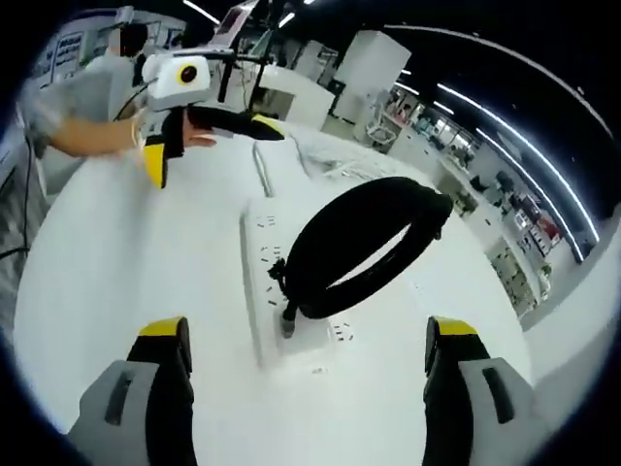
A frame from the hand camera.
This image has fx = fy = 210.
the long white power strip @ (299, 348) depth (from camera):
0.154 m.
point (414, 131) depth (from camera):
2.908 m.
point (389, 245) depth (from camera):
0.346 m.
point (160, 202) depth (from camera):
0.225 m.
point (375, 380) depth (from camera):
0.172 m.
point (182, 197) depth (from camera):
0.246 m.
